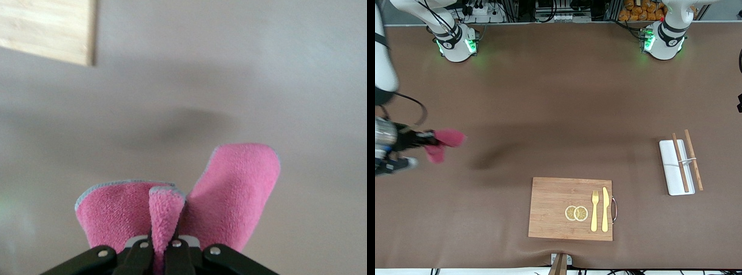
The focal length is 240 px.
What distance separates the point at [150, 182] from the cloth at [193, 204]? ~3.8 cm
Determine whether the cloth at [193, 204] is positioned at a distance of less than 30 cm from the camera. yes
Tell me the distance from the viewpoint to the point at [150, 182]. ~18.6 cm
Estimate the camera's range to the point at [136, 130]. ~49.9 cm
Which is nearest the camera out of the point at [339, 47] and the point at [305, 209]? the point at [339, 47]
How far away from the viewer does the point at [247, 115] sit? ~43.2 cm
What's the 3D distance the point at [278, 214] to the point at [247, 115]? ~21.4 cm
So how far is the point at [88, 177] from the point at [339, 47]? ~57.1 cm
